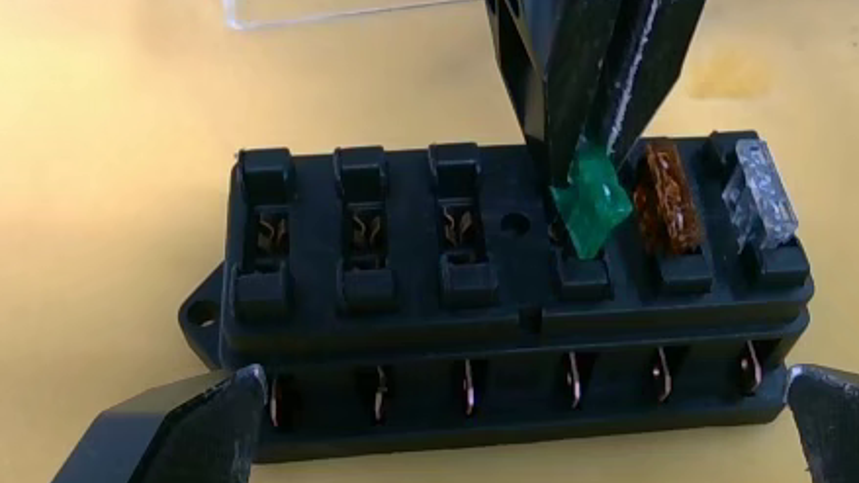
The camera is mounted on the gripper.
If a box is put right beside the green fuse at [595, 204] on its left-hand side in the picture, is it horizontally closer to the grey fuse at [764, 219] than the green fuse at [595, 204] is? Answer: No.
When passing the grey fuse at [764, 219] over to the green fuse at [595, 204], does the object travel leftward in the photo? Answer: Yes.
